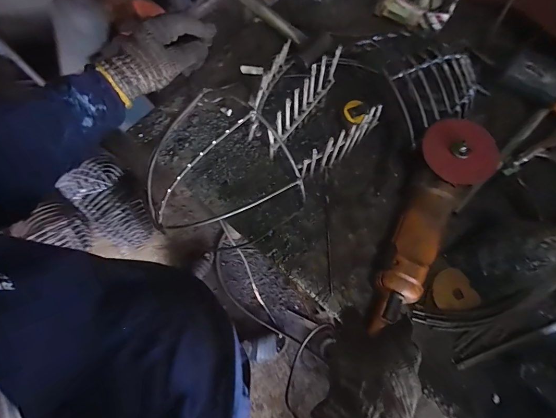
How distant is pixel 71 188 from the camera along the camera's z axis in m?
1.22

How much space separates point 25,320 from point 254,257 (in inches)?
44.56

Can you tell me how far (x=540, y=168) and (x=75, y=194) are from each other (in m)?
1.41

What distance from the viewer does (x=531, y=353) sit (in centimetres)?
40.9

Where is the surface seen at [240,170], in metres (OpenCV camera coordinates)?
(-0.059, -0.060, 0.493)

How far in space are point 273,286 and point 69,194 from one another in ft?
2.93

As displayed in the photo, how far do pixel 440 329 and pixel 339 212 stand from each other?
0.717 feet

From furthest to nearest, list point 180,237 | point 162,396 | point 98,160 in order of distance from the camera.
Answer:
point 180,237 > point 98,160 > point 162,396

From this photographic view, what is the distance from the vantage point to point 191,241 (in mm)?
1355

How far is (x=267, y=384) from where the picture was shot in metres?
1.20

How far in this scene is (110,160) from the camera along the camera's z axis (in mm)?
1217

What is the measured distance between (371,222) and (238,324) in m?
0.94

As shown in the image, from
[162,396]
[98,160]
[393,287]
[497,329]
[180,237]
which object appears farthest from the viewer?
[180,237]

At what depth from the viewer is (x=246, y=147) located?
501 millimetres

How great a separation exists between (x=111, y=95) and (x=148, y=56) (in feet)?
0.23

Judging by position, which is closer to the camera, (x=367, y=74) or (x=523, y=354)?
(x=523, y=354)

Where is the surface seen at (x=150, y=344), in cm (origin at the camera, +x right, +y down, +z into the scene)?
(-12.0, 12.7, 29.2)

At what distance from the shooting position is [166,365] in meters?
0.29

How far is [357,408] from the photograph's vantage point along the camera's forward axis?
30.6 centimetres

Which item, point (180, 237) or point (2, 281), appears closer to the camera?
point (2, 281)

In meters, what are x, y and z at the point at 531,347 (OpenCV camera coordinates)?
(0.344, 0.187, 0.415)

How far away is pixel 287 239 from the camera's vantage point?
1.535ft

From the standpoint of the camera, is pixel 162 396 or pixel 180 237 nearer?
pixel 162 396
